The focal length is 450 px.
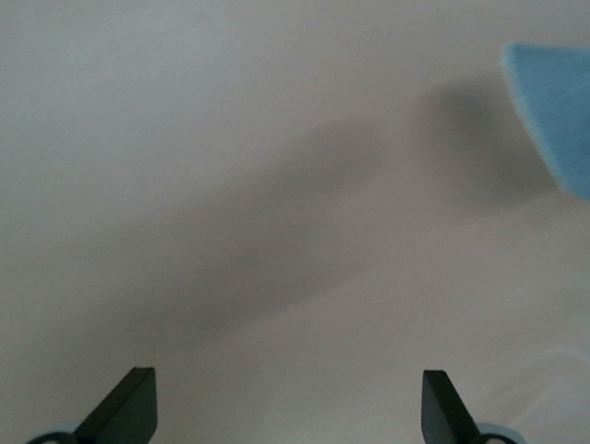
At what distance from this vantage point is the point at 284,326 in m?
0.541

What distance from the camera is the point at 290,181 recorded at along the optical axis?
0.502 meters

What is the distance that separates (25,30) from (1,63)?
0.036 metres

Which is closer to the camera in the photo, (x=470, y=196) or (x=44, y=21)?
(x=44, y=21)

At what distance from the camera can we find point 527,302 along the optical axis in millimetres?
630

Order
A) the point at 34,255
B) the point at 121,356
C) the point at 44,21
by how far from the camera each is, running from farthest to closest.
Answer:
the point at 121,356, the point at 34,255, the point at 44,21

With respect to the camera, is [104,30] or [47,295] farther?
[47,295]

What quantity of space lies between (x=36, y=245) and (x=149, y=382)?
14.52 inches

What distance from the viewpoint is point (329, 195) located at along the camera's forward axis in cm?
51.8

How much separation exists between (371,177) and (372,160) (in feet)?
0.067

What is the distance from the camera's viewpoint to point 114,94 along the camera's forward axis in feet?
1.447

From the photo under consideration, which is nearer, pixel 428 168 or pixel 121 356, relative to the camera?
pixel 121 356

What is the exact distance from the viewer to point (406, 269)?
0.563 m

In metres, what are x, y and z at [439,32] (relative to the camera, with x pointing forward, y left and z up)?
(0.497, -0.165, 0.216)

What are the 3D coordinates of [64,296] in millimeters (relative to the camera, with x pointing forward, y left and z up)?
(473, 234, -76)

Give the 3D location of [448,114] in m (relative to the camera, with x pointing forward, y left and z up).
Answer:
(0.525, -0.184, 0.128)

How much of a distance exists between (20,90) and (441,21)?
0.438 metres

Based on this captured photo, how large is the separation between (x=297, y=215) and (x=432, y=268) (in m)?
0.195

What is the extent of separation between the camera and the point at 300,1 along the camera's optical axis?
1.505 feet

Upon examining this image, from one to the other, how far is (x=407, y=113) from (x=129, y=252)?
342mm

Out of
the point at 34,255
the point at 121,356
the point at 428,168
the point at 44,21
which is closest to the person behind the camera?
the point at 44,21

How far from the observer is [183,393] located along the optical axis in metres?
0.521

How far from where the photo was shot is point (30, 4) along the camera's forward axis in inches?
16.07
